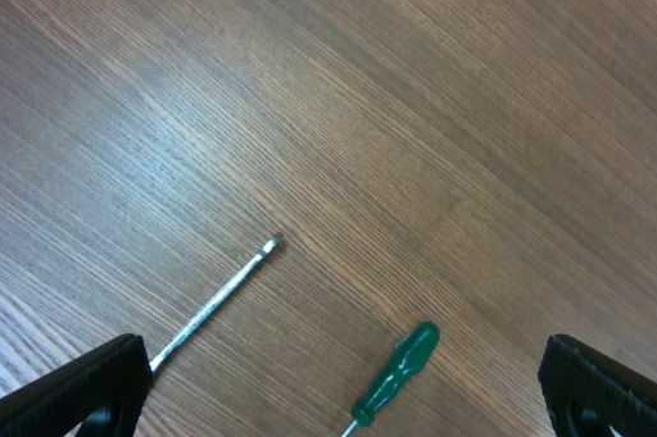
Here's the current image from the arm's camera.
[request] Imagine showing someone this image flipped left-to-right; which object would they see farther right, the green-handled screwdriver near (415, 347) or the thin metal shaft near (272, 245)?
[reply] the thin metal shaft
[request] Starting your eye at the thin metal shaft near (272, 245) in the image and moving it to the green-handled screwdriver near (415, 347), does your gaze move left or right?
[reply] right
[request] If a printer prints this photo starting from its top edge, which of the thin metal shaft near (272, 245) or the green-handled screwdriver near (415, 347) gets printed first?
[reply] the thin metal shaft
